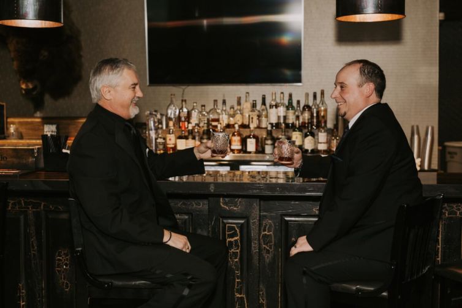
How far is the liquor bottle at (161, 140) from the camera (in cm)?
496.1
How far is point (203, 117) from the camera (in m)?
5.074
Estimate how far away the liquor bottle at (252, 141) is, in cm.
484.8
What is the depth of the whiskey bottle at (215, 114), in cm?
505.5
